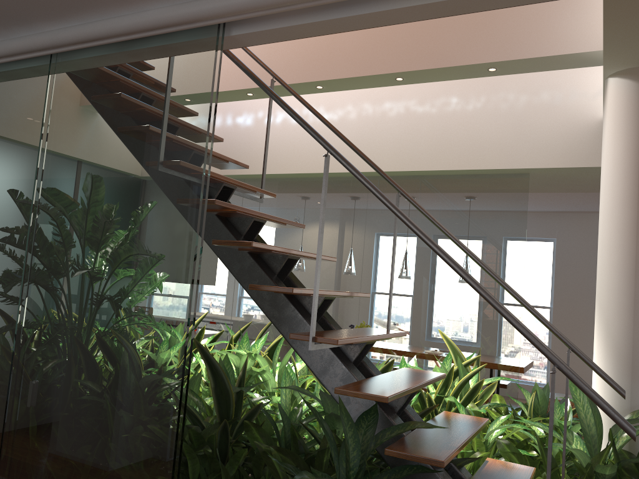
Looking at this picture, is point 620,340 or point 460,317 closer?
point 620,340

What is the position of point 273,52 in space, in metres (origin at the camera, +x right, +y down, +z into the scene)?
(-0.32, -1.29, 3.83)

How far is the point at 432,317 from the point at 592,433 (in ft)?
5.19

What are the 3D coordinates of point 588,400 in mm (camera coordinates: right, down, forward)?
(1273, 765, 2623)

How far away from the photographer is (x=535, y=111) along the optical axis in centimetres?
373

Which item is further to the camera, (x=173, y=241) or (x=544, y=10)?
(x=544, y=10)

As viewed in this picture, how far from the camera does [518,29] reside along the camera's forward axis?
308 centimetres

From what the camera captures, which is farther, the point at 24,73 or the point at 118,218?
the point at 24,73

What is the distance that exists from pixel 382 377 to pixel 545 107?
2402mm

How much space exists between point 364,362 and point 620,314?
130 cm

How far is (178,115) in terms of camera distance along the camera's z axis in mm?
2066

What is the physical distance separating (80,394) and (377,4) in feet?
5.88

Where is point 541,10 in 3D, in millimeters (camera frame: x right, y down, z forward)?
(1221, -1255, 3037)

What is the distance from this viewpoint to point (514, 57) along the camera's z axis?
3.08 m

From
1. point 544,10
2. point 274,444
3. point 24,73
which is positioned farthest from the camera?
point 544,10

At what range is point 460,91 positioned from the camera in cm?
398

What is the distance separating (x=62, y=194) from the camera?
2.31 m

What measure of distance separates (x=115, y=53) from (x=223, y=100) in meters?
1.97

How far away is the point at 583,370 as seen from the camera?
7631 mm

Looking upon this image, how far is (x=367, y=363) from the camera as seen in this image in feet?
7.76

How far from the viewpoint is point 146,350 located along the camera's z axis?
2007 mm

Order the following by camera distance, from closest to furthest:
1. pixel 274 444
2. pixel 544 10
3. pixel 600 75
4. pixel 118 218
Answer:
pixel 118 218, pixel 274 444, pixel 544 10, pixel 600 75

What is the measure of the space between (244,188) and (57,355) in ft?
3.75
